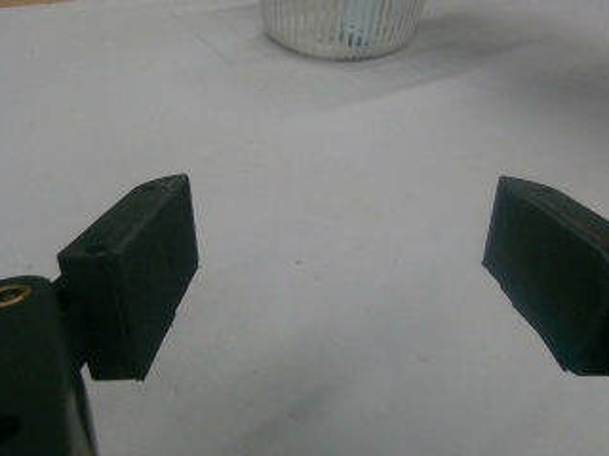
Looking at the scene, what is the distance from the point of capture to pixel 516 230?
0.308 ft

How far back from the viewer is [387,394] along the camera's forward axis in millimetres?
137

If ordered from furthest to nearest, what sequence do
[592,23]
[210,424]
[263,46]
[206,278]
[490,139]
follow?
[592,23]
[263,46]
[490,139]
[206,278]
[210,424]

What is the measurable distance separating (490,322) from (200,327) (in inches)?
4.35

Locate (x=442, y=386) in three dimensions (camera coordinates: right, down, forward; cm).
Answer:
(4.8, 5.5, 14.0)

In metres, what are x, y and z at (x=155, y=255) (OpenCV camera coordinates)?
(-0.031, 0.006, 0.086)

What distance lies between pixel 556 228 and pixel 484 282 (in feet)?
0.318

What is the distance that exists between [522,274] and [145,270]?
0.269 ft

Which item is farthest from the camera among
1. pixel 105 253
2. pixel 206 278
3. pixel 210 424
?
pixel 206 278

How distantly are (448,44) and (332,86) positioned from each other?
136 mm

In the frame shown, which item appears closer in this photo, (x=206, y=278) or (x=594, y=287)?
(x=594, y=287)

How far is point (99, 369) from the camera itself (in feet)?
0.261

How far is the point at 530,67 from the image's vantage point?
1.072 feet

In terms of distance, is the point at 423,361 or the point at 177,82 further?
the point at 177,82

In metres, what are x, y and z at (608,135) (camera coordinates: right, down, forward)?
(0.201, -0.061, 0.263)

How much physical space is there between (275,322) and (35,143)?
160mm

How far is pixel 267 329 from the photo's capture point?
150 millimetres

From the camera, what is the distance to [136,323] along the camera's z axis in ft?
0.258

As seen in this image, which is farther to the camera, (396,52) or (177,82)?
(396,52)

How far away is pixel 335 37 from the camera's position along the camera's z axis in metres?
0.285

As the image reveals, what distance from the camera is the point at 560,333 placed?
0.082 m

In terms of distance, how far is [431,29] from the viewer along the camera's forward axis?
1.199 feet

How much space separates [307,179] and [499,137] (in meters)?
0.130
